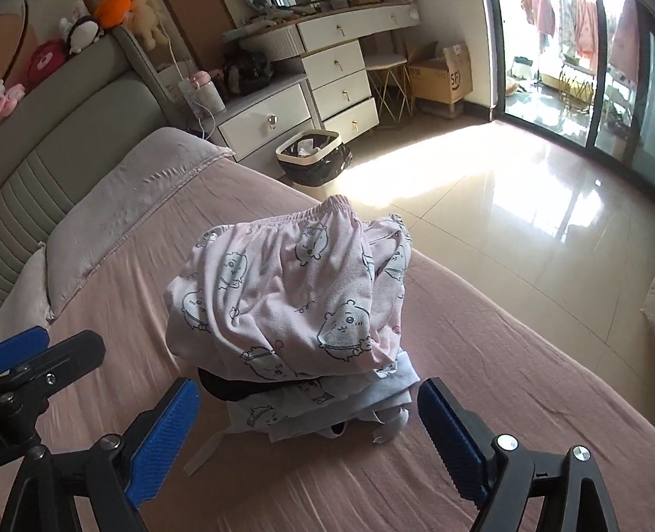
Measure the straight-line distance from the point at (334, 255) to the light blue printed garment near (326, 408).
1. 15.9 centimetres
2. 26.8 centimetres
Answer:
1
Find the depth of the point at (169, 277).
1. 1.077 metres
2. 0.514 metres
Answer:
2
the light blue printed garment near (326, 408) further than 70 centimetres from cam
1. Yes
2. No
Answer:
2
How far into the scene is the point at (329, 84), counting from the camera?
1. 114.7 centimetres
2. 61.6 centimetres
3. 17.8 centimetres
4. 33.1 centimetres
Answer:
1
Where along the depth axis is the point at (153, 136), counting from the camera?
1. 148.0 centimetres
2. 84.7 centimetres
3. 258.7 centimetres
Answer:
2
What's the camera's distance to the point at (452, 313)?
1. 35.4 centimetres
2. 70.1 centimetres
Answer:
1
